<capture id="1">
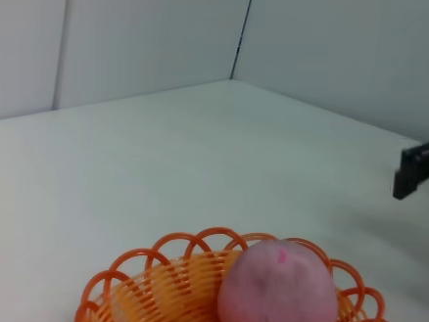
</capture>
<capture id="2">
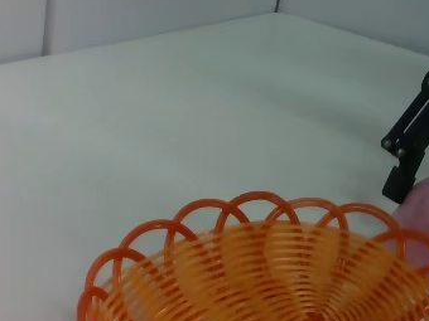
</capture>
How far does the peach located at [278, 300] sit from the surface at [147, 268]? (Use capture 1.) 73 mm
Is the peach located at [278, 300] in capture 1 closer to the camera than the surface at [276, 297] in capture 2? Yes
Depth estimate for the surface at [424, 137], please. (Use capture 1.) 819 mm
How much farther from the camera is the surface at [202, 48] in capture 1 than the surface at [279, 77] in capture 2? 124 mm
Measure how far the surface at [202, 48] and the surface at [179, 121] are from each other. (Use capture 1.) 170 mm
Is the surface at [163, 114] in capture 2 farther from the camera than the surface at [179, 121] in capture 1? No
